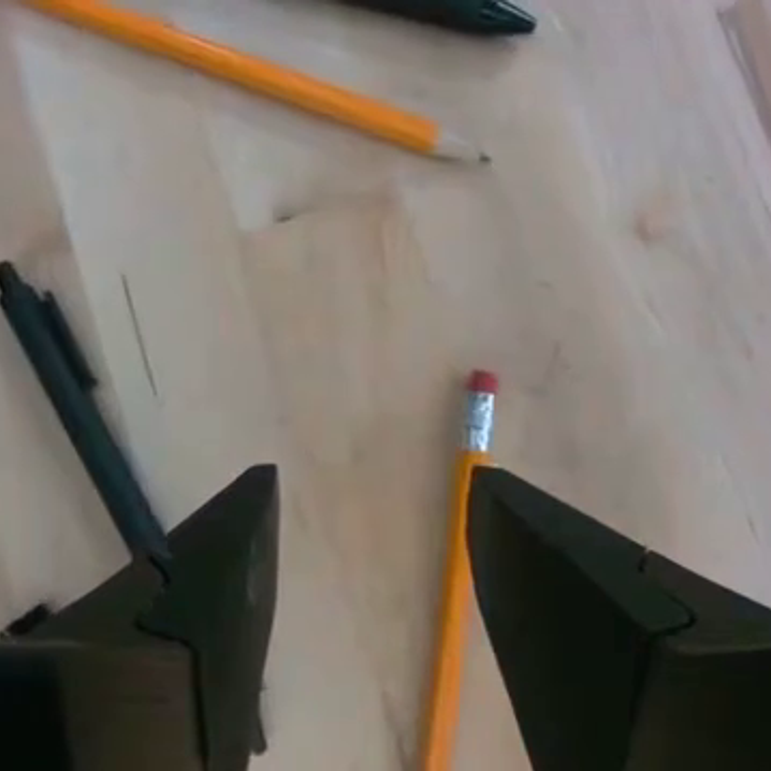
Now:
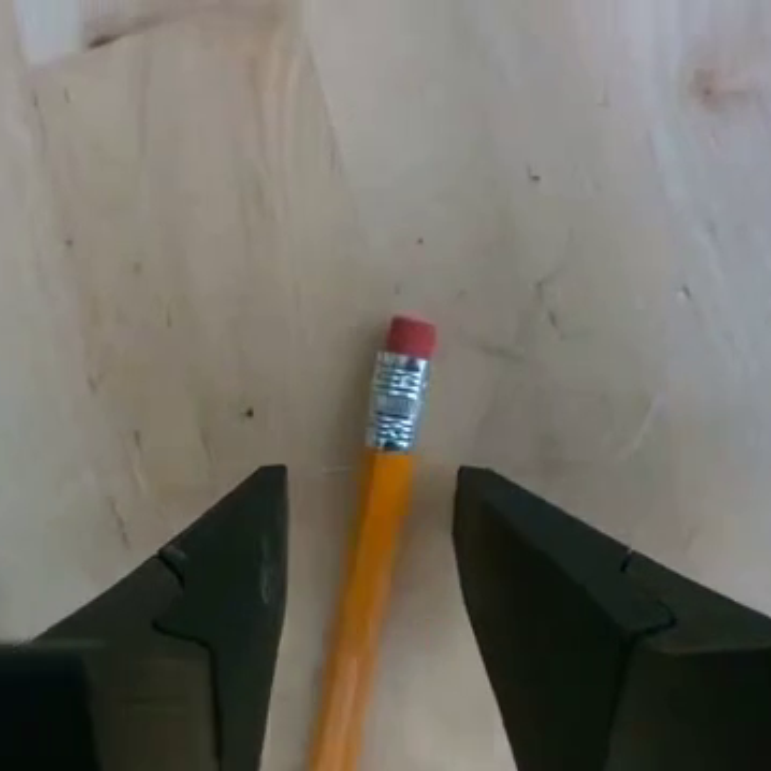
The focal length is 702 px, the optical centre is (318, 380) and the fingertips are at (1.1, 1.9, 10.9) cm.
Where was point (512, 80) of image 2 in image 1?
[530, 230]
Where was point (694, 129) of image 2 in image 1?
[637, 253]
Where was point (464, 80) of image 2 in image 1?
[503, 231]
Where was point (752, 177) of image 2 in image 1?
[674, 277]
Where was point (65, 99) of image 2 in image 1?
[263, 253]
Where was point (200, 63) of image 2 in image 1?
[345, 228]
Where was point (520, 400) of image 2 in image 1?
[550, 417]
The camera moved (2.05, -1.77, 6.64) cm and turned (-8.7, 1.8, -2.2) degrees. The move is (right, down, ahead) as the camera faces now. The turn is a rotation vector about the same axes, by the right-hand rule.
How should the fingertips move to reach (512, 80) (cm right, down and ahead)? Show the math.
In image 1: (530, 230)
Lens distortion: small
Corrected for the turn = (530, 230) rotated by (8.7, -1.8, 2.2) degrees = (523, 124)
Disparity in y = 124 - 80 = 44 px
Pixels from centre = 124 - 380 = -256 px
Depth = (focal length * move down - pixels from centre * move ahead) / disparity = (702 * (-1.77) - (-256) * 6.64) / 44 = (-1242.54 - (-1699.84)) / 44 = 457.3 / 44 = 10.4 cm
Right of the camera = (x - centre x) * depth / focal length = (512 - 318) * 10.4 / 702 = 2.9 cm
Down from the camera = (y - centre y) * depth / focal length = (80 - 380) * 10.4 / 702 = -4.4 cm
Offset = (right, down, depth) - fingertips = (2.9, -4.4, 10.4) - (1.1, 1.9, 10.9) = (1.8, -6.3, -0.5) cm
Between the fingers? no
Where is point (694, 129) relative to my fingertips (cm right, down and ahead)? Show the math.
In image 1: (637, 253)
Lens distortion: small
Corrected for the turn = (637, 253) rotated by (8.7, -1.8, 2.2) degrees = (629, 154)
Disparity in x = 629 - 694 = -65 px
Pixels from centre = 629 - 318 = 311 px
Depth = (focal length * move right - pixels from centre * move ahead) / disparity = (702 * 2.05 - 311 * 6.64) / (-65) = (1439.1 - 2065.04) / (-65) = -625.94 / (-65) = 9.6 cm
Right of the camera = (x - centre x) * depth / focal length = (694 - 318) * 9.6 / 702 = 5.1 cm
Down from the camera = (y - centre y) * depth / focal length = (129 - 380) * 9.6 / 702 = -3.4 cm
Offset = (right, down, depth) - fingertips = (5.1, -3.4, 9.6) - (1.1, 1.9, 10.9) = (4.0, -5.3, -1.3) cm
Between the fingers? no
